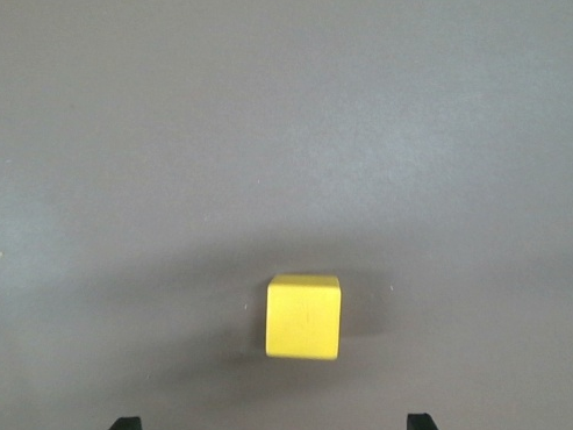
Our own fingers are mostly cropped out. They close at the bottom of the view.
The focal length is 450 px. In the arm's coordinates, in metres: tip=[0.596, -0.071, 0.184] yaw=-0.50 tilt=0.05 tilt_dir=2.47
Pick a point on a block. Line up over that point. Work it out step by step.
Block: pixel (305, 319)
Where the gripper would land: (298, 323)
Offset right in the picture ≈ 0.005 m
Offset up in the picture ≈ 0.003 m
Picture right, in the arm's axes = (cos(yaw), sin(yaw)) = (cos(-0.50), sin(-0.50)) = (0.878, -0.479)
Picture up, in the arm's axes = (-sin(yaw), cos(yaw)) = (0.479, 0.878)
Move = offset right · picture right + offset up · picture up = 0.005 · (0.878, -0.479) + 0.003 · (0.479, 0.878) = (0.006, 0.000) m
New position = tip + move = (0.596, -0.071) + (0.006, 0.000) = (0.602, -0.071) m
Distance to move = √(0.006² + 0.000²) = 0.006 m
Lined up already (within 0.02 m)? 0.006 < 0.02, so yes
